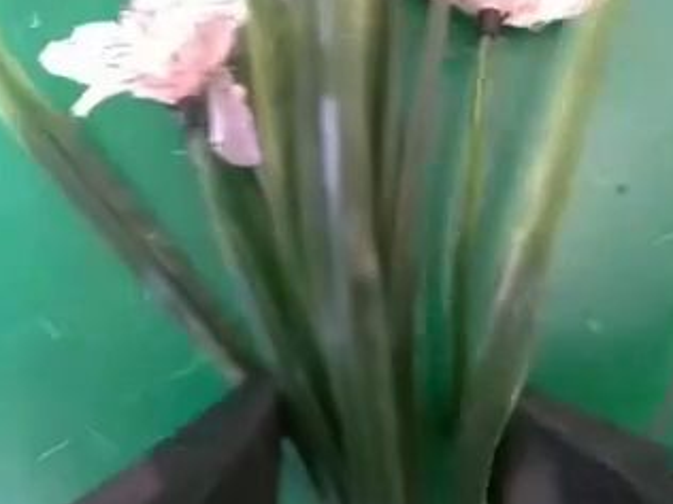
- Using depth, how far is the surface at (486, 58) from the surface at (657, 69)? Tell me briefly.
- Close to 0.026 meters.
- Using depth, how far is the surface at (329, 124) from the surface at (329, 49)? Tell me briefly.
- Close to 0.010 meters.
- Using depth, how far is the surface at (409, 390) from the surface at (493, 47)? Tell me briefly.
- Close to 0.052 meters.
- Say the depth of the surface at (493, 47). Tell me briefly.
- Close to 0.102 meters.
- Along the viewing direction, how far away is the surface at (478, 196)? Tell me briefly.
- It's 0.102 meters away.
